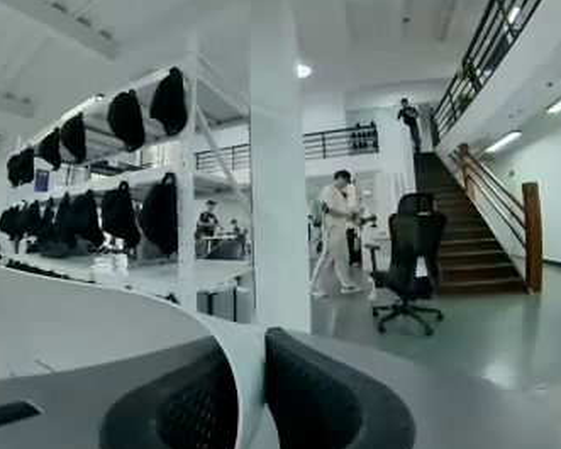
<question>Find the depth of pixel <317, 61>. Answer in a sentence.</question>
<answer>The distance from the camera to pixel <317, 61> is 203.2in.</answer>
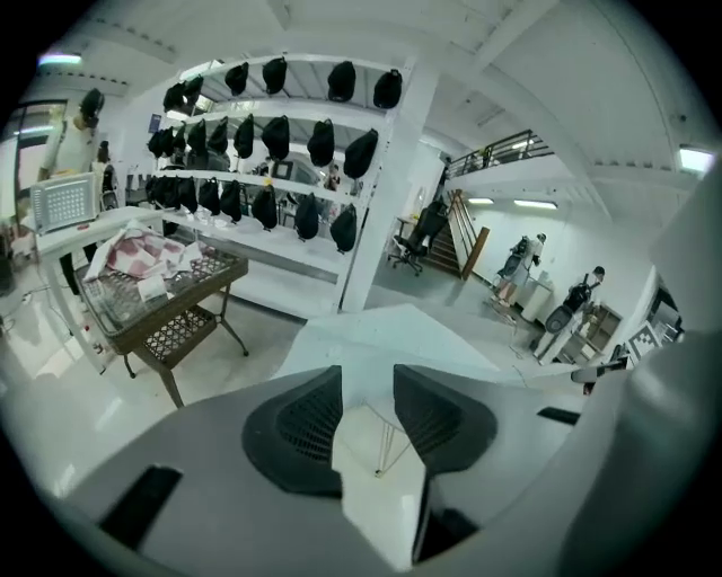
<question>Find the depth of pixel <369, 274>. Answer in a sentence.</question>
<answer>The distance from the camera to pixel <369, 274> is 61.8in.</answer>
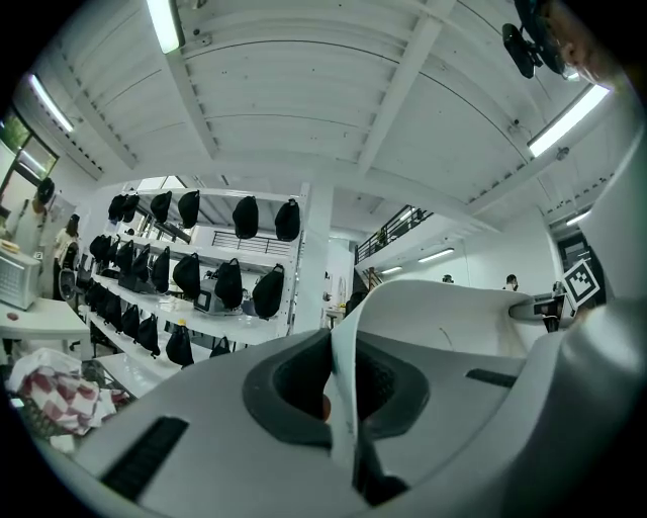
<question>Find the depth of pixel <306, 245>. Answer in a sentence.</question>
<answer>The distance from the camera to pixel <306, 245> is 52.7in.</answer>
